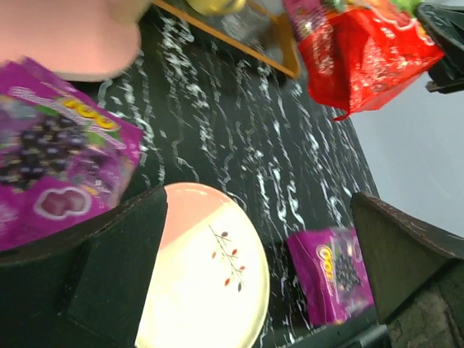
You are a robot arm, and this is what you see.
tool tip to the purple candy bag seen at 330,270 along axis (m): 0.09
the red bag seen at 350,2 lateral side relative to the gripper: right
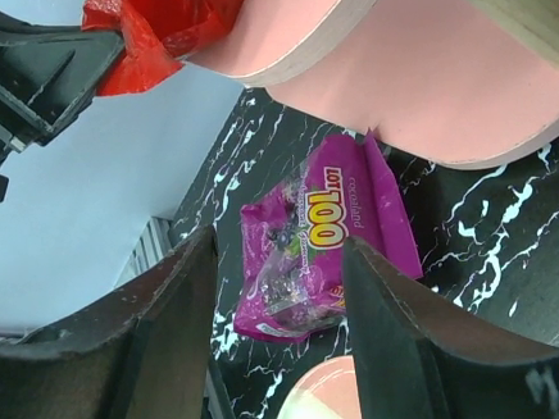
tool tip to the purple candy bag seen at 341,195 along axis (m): 0.15
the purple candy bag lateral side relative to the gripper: right
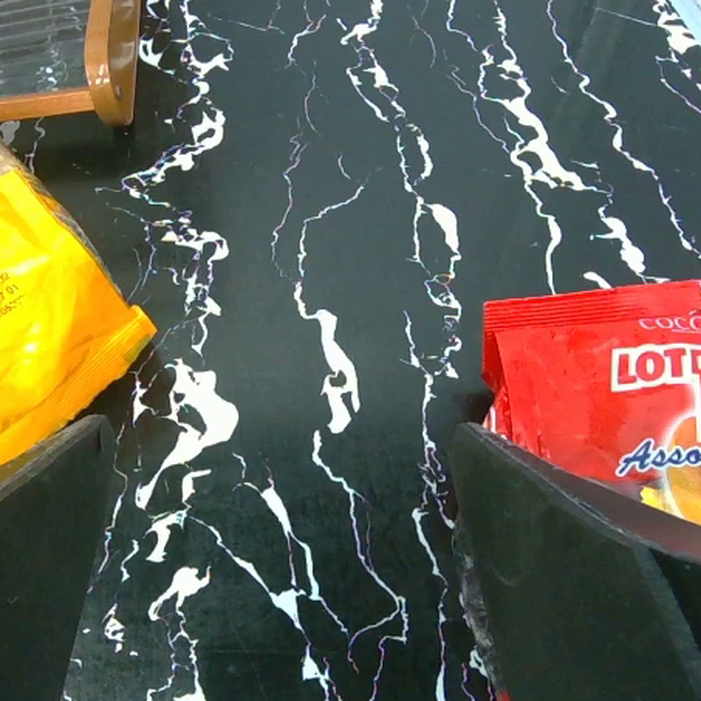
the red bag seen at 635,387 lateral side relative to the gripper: right
